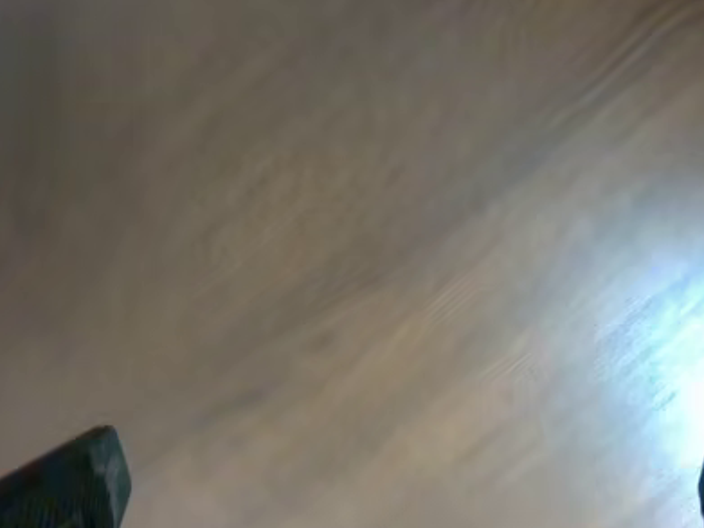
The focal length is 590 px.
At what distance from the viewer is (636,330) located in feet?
1.03

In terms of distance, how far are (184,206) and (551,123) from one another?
204mm

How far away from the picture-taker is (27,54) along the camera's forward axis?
32.5cm

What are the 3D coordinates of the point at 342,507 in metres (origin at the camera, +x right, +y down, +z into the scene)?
(-0.004, 0.140, 0.344)

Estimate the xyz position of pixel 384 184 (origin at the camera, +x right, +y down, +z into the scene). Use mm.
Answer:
(18, -43, 317)

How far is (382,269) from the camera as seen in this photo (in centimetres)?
32.3

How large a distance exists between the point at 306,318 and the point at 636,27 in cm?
23.8

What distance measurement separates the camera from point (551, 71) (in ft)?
0.98

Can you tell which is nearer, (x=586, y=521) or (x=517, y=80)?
(x=517, y=80)

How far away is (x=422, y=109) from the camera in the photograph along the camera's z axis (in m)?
0.31

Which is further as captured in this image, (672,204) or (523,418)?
(523,418)

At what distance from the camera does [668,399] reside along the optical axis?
31.9 cm

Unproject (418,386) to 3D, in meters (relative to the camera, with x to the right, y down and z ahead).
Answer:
(0.038, 0.069, 0.330)

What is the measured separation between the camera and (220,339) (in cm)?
33.7

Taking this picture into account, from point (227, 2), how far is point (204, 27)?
0.02 meters

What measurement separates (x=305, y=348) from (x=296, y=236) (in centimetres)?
6.3

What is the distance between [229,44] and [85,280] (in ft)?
0.50

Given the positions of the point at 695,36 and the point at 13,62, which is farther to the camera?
the point at 13,62

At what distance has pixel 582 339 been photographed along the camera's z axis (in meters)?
0.32

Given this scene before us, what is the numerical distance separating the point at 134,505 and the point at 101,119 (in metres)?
0.22

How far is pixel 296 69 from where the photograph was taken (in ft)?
1.03
